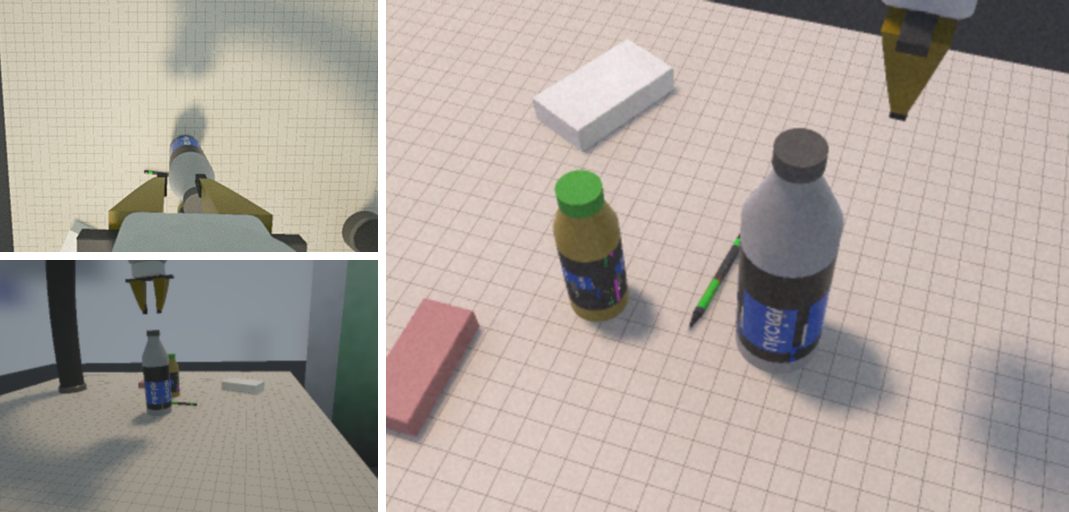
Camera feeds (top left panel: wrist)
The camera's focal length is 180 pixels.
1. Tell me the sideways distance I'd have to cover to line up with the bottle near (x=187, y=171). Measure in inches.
Right by 0.4 inches
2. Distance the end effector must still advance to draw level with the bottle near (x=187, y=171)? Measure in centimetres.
7.2 centimetres
